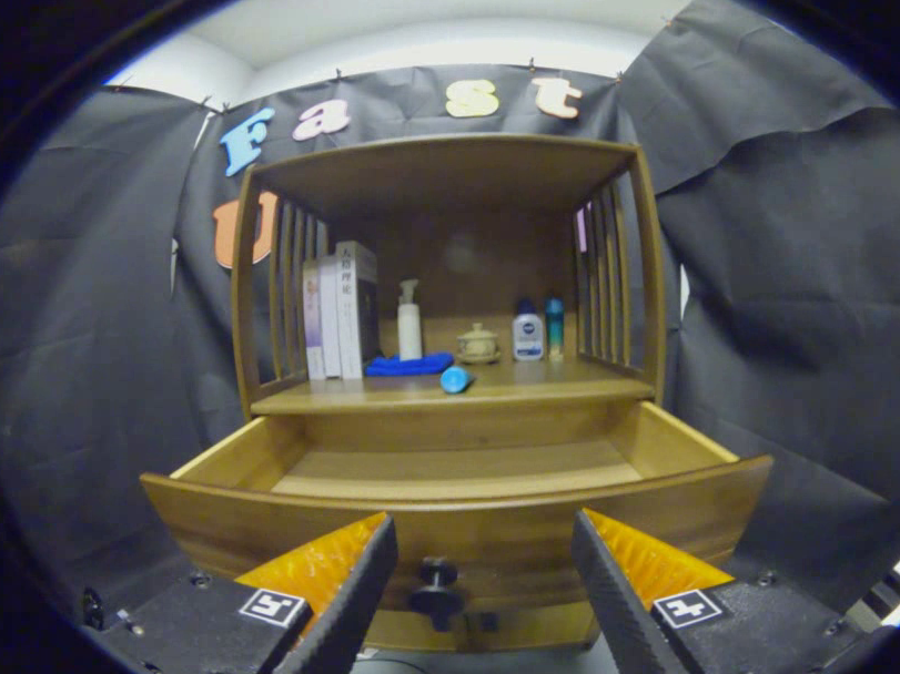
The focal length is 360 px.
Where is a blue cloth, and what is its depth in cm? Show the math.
Position in the image: (435, 363)
Edges: (365, 368), (451, 362)
Span in the image = sqrt((451 - 365)^2 + (368 - 362)^2) = 86 px
Real span: about 15.7 cm
Distance = focal length * real span / span in the image = 360 * 15.7 / 86 = 65.7 cm
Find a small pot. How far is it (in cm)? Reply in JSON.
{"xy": [479, 351], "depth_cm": 68.5}
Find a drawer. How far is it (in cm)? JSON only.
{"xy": [485, 476], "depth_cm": 44.8}
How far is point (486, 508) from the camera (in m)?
0.19
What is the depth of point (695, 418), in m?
0.95
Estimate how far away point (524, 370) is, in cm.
62.1
